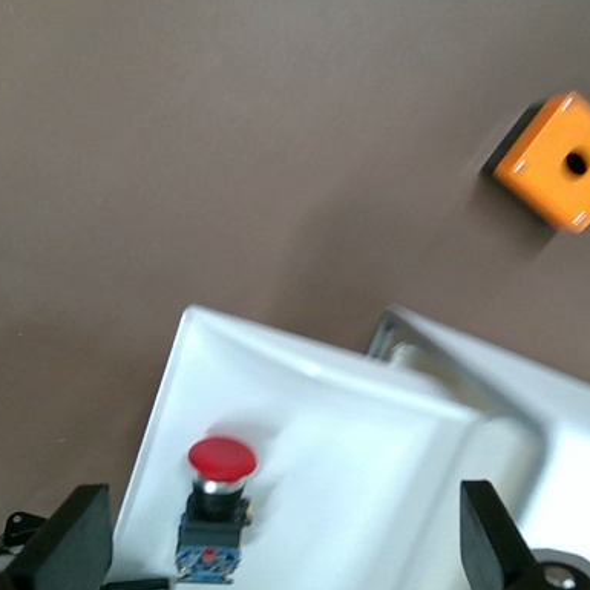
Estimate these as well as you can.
**Question:** To fix the centring error on the orange box seen at (563,158), should the camera be rotated right or left?
**Answer:** right

**Question:** Gripper's leading side when heading for the red cap seen at (222,458), camera view: right or left?
**Answer:** left

